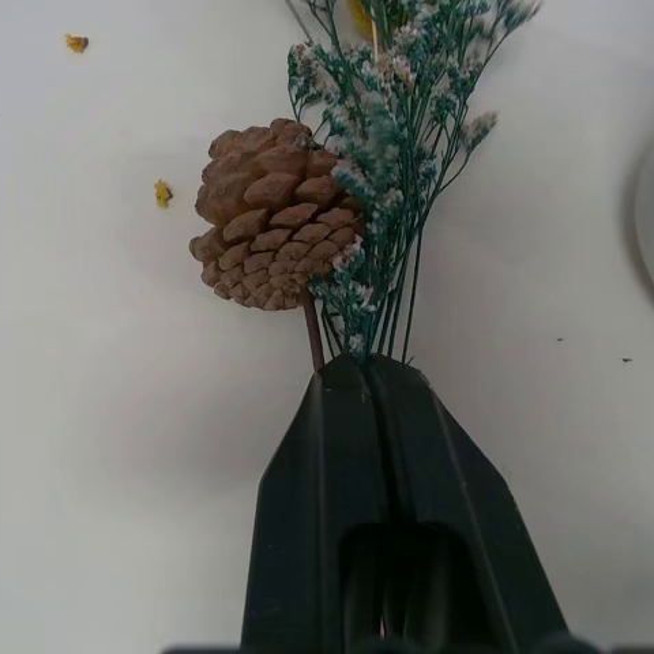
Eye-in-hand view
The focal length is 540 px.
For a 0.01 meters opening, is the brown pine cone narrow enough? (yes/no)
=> no
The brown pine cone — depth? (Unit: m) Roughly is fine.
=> ~0.11 meters
